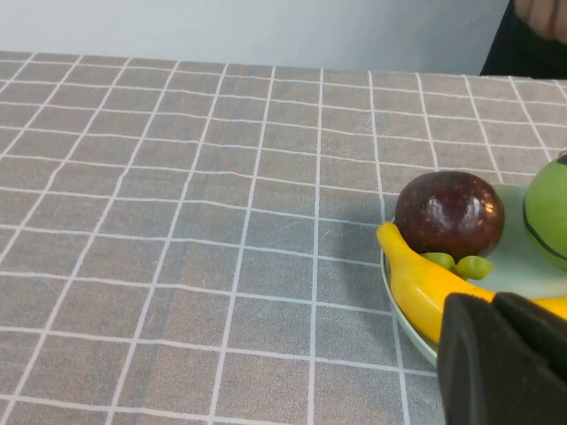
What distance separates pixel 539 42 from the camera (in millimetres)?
634

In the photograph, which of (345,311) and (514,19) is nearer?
(345,311)

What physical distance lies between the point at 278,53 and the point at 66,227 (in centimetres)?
48.5

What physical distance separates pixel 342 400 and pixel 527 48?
552mm

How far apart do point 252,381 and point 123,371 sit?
66 mm

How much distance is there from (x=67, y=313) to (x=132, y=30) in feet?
1.676

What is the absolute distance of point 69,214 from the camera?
0.362 m

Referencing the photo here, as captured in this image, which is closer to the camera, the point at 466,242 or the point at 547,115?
the point at 466,242

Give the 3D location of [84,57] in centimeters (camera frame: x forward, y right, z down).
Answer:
(53.4, -19.3, -16.4)

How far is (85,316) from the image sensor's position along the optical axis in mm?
301

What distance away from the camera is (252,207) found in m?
0.379

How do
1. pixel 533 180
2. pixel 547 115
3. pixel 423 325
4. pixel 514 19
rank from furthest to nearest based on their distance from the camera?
pixel 514 19, pixel 547 115, pixel 533 180, pixel 423 325

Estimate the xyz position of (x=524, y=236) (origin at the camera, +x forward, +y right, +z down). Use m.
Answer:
(0.362, 0.163, 0.008)

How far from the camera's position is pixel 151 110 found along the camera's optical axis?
1.535 feet

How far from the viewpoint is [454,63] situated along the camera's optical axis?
0.793 meters

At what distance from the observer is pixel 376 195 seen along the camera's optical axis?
0.400 m

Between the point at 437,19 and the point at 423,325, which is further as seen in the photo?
the point at 437,19

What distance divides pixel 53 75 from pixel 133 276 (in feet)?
0.906

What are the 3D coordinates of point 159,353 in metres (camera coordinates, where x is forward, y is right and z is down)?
(0.286, -0.064, 0.069)

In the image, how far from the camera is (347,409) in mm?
270

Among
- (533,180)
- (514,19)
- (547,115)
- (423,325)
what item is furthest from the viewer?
(514,19)

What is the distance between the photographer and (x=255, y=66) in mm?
541

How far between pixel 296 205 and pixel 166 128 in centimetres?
14.0
